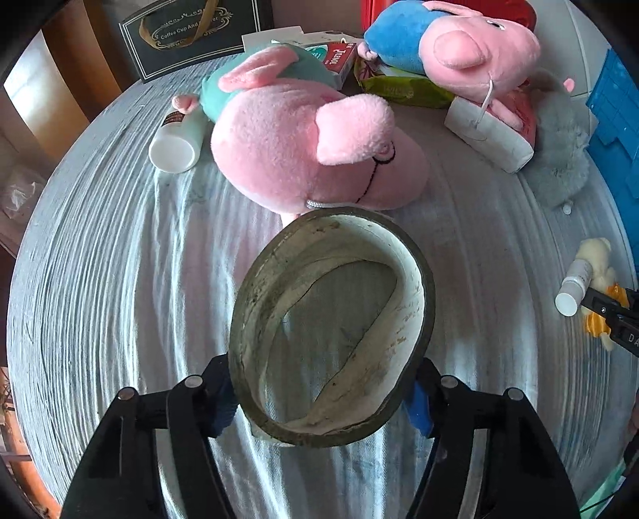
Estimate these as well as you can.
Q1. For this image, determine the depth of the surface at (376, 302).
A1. 13.5 centimetres.

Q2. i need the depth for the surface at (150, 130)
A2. 21.2 centimetres.

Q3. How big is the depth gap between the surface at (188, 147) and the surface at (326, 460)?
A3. 5.4 centimetres.

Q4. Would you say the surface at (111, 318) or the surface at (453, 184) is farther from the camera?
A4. The surface at (453, 184).

